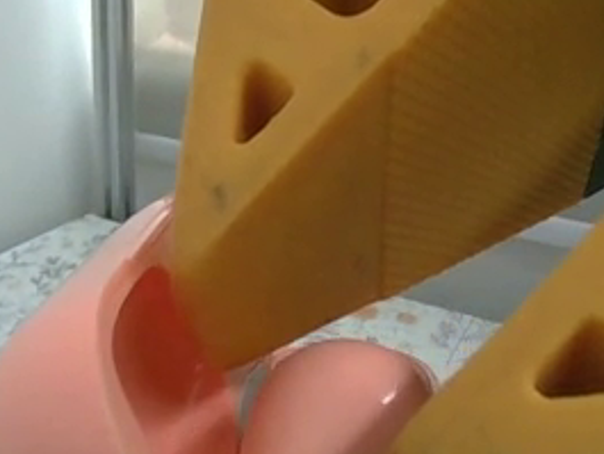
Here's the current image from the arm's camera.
I want to know how far the lid at (78, 432) is from the camera. Use millimetres. Tell me briefly. -> The lid at (78, 432) sits 57mm from the camera.
I want to know how far the point at (311, 215) is from the camera. Use millimetres. Tell me briefly. -> The point at (311, 215) sits 69mm from the camera.
I want to know how far the point at (90, 103) is from the camera. Use millimetres. Tell me briefly. -> The point at (90, 103) sits 952mm from the camera.
I want to know how far the point at (365, 211) is from the camera. Use millimetres. Tell me briefly. -> The point at (365, 211) sits 75mm from the camera.
I want to know how far the point at (76, 242) is from the camera. Use millimetres. Tell me briefly. -> The point at (76, 242) sits 873mm from the camera.
